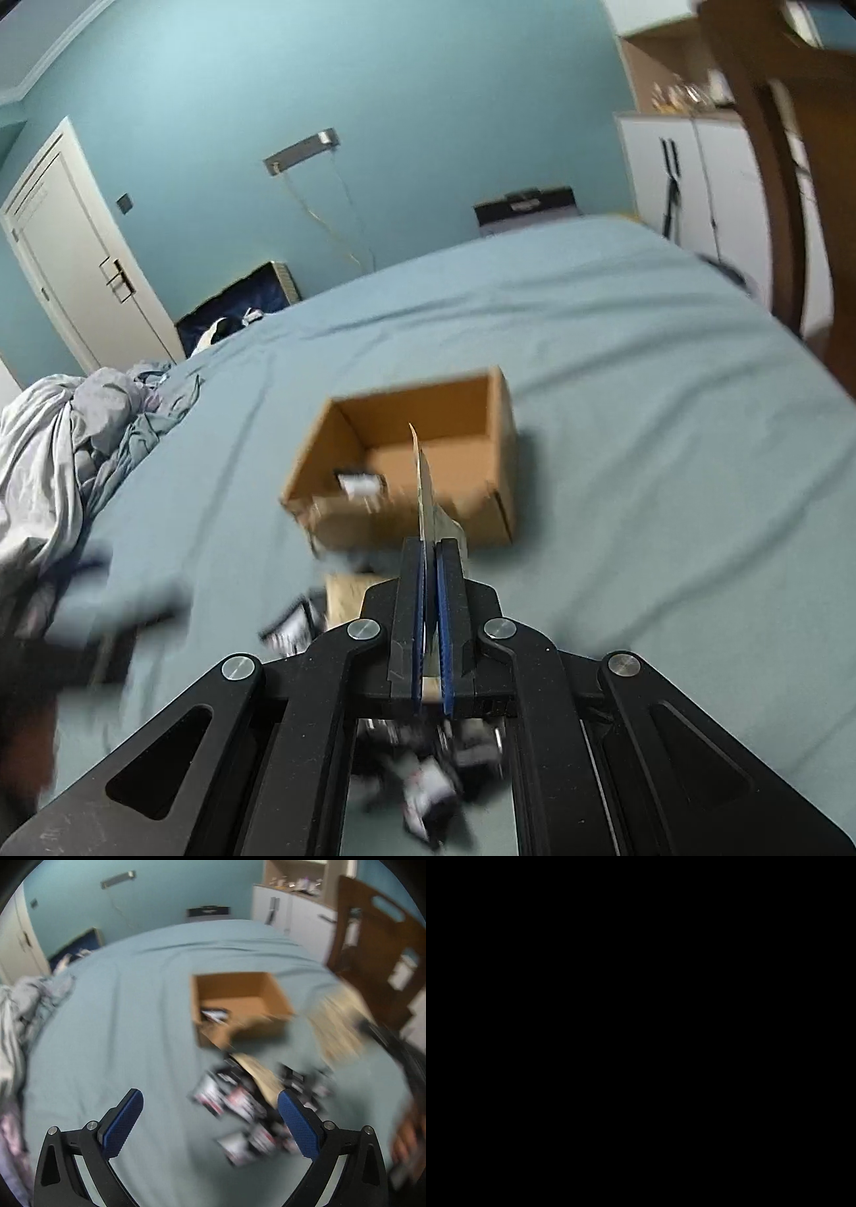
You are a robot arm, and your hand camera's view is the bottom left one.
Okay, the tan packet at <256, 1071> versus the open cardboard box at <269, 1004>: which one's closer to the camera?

the tan packet

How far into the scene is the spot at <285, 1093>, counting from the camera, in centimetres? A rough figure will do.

about 10 centimetres

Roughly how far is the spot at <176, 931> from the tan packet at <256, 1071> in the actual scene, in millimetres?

about 715 millimetres

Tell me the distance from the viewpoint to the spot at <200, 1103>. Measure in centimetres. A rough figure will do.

about 25 centimetres

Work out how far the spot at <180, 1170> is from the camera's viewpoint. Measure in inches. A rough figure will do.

about 8 inches

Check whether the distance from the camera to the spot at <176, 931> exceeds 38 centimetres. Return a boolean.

true

